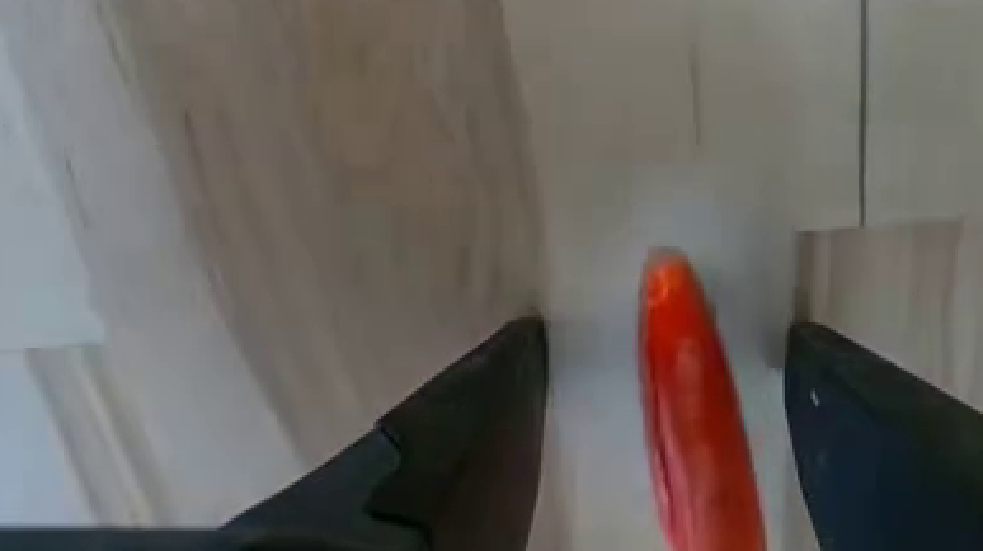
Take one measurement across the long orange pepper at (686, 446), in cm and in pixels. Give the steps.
Actual size ≈ 1.3 cm
Opposite edges: (648, 454), (745, 436)
Size in pixels = √((745 - 648)² + (454 - 436)²) = 99 px
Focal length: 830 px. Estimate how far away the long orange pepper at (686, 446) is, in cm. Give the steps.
Depth = focal length × actual size / size in pixels = 830 × 1.3 / 99 = 10.9 cm
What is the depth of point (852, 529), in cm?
8.4
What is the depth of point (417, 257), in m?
0.099
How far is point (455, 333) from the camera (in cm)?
10.4
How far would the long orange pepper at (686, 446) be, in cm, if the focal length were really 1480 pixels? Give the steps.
Depth = focal length × actual size / size in pixels = 1480 × 1.3 / 99 = 19.4 cm
